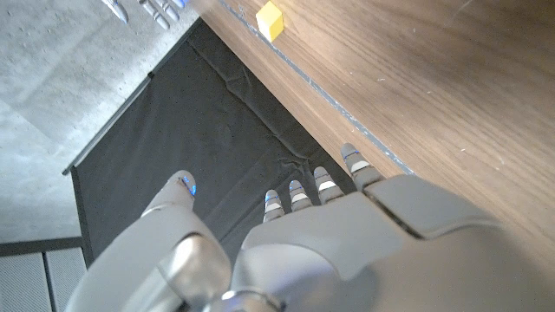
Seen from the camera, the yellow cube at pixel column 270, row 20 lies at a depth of 236 mm.
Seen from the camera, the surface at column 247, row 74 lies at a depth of 684 mm.
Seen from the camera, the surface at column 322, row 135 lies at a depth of 461 mm.
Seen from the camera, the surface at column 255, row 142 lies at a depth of 601 mm.
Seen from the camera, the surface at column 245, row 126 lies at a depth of 629 mm.
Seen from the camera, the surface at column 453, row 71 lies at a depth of 114 mm.
